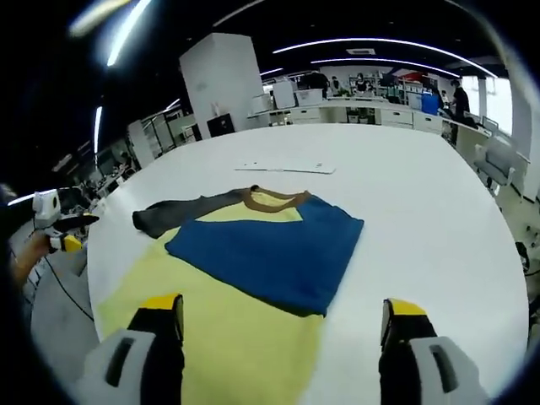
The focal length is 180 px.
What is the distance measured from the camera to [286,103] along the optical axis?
6.721 ft

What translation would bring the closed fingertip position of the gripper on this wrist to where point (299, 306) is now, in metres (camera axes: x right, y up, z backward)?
(0.009, -0.036, -0.034)

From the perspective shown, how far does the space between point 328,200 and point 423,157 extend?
36.7 centimetres

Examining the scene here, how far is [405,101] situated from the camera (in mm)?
3295

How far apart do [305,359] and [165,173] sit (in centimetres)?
97.0

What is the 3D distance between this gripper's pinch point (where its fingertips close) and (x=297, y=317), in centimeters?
5.6

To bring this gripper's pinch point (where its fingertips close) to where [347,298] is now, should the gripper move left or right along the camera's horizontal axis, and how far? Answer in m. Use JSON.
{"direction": "right", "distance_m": 0.059}

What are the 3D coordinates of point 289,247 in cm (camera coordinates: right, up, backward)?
(1.4, -4.1, -23.0)

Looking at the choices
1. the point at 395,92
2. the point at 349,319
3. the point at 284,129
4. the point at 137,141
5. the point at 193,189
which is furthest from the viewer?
the point at 137,141

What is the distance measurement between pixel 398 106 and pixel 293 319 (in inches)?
104.27

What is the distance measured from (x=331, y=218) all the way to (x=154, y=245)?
33.8cm

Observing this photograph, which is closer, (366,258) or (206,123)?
(366,258)

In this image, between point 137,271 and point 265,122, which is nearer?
point 137,271

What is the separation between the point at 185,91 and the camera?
2409mm

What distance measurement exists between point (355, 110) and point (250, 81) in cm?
276.0

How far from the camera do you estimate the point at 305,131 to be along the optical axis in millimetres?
746

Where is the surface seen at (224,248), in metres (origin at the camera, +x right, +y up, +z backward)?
(-0.081, -0.048, -0.254)

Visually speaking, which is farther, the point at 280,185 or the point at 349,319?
the point at 280,185

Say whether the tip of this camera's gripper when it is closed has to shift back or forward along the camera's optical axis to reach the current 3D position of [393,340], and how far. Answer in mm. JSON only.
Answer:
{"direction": "back", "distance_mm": 72}

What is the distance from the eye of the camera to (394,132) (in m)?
0.574

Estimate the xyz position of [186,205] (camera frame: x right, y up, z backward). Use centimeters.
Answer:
(-22.9, 2.6, -40.0)

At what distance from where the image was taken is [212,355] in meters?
0.133

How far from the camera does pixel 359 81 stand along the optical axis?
12.918ft

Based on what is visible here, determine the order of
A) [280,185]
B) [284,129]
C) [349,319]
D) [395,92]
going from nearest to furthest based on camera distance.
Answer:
[349,319] → [280,185] → [284,129] → [395,92]

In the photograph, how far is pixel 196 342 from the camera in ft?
0.477

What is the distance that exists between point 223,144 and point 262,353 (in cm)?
98.5

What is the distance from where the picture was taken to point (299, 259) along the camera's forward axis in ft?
0.692
